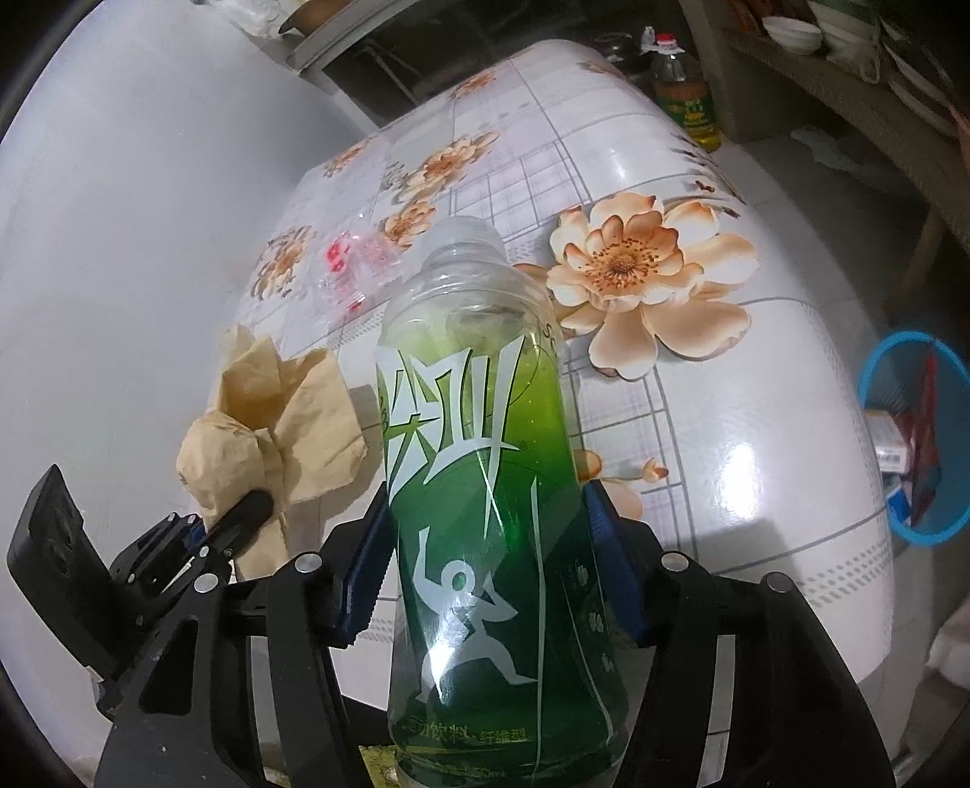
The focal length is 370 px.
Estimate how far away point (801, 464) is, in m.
0.093
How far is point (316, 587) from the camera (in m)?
0.068
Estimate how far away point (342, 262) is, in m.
0.286
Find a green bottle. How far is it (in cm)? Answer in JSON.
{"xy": [507, 688], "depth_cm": 6.2}
